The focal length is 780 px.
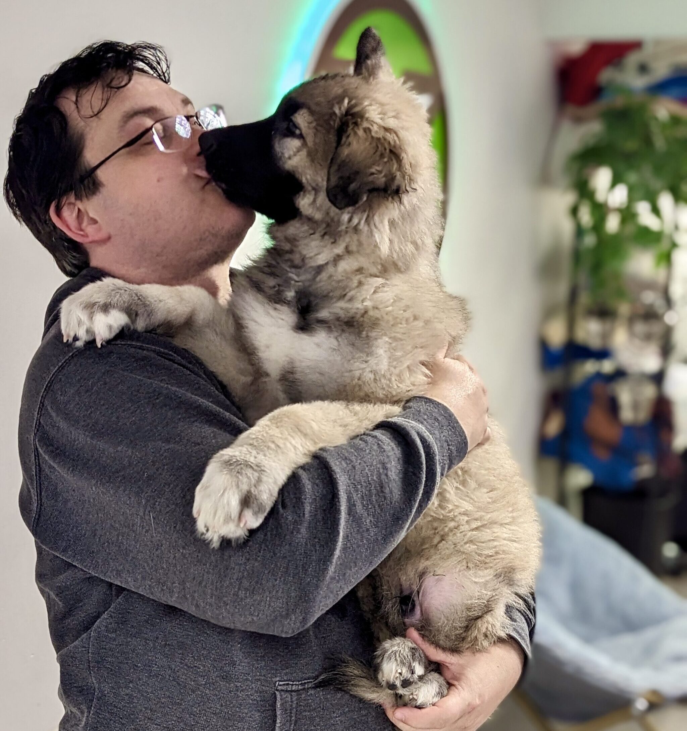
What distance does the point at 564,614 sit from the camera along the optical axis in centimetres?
395

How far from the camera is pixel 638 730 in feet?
11.3

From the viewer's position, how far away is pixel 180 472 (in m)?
1.05

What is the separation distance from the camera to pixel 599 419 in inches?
200

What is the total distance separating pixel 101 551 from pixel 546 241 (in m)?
4.65

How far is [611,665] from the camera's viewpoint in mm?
3082

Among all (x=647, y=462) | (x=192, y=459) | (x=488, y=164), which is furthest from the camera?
(x=647, y=462)

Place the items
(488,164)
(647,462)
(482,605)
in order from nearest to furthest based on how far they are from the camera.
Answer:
(482,605), (488,164), (647,462)

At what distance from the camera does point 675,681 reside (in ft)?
10.8

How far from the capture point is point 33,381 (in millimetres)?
1205

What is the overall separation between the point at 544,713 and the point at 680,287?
11.8 ft

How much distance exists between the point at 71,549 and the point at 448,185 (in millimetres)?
2643

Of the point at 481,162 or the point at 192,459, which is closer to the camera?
the point at 192,459

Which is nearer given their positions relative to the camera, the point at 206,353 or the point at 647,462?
the point at 206,353

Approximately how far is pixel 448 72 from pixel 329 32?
1.05 meters

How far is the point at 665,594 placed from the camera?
12.9ft

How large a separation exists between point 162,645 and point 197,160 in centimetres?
90

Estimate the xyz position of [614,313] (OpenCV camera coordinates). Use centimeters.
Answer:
(177, -34, 511)

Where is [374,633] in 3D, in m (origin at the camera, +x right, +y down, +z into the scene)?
(0.05, 0.47, 1.37)

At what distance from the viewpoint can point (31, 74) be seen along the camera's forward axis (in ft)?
5.16

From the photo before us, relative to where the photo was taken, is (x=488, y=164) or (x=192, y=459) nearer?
(x=192, y=459)

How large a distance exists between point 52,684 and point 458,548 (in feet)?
3.33

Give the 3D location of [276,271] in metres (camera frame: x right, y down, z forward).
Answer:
(-0.13, -0.18, 1.50)
